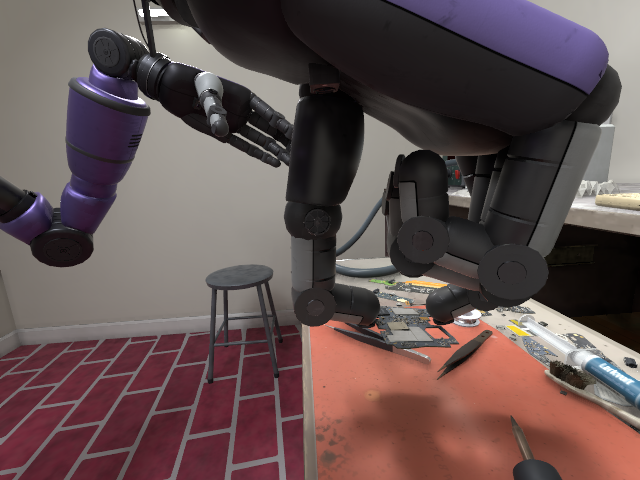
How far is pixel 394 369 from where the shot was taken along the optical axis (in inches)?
10.79

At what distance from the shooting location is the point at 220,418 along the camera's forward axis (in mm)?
1135

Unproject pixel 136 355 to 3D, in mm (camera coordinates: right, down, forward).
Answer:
(-981, 617, 1590)

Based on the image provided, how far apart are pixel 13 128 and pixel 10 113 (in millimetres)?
73

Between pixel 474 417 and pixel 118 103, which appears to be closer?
pixel 474 417

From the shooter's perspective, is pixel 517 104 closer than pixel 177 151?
Yes

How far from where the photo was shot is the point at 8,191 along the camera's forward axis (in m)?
0.626

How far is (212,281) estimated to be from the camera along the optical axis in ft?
4.286

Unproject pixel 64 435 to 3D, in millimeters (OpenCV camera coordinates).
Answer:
(-938, 718, 1091)

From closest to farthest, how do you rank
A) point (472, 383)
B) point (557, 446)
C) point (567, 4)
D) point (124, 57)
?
point (557, 446) < point (472, 383) < point (124, 57) < point (567, 4)

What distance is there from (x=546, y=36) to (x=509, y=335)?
0.311 m

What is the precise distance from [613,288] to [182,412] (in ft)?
4.762

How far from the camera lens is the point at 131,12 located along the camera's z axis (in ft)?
4.822

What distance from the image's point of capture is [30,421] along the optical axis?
1.166 m

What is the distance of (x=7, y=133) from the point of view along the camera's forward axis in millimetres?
1539

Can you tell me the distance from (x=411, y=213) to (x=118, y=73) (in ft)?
2.301

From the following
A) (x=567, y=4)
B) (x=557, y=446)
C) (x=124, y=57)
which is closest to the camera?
(x=557, y=446)

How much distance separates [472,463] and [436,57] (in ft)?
0.726

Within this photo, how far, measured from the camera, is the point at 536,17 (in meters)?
0.090

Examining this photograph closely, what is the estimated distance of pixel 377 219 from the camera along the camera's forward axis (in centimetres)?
175.9

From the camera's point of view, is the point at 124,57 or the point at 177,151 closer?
the point at 124,57

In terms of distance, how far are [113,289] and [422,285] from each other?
1872 mm

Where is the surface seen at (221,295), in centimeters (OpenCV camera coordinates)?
(-59.2, 33.4, 178.7)
